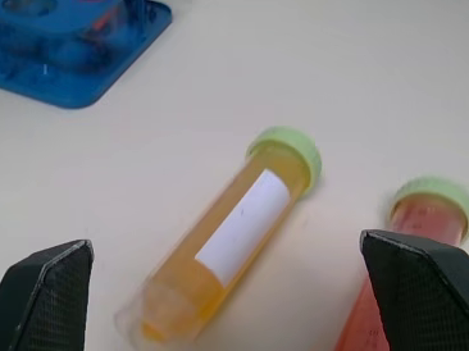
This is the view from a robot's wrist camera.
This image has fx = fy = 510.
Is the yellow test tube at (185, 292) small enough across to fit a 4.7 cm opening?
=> yes
